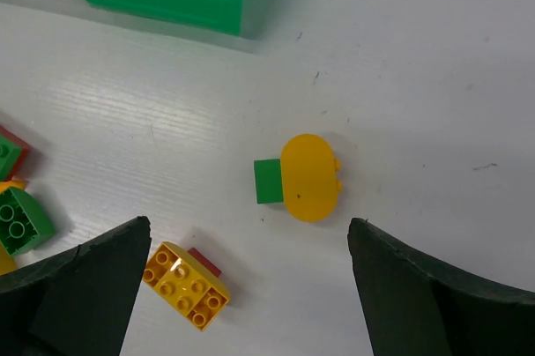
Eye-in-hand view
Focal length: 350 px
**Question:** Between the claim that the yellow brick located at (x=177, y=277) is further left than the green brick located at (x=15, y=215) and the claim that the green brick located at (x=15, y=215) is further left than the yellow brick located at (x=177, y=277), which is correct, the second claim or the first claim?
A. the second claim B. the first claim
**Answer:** A

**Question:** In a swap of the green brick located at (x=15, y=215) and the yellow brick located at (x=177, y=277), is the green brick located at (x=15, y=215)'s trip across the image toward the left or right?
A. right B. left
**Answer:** A

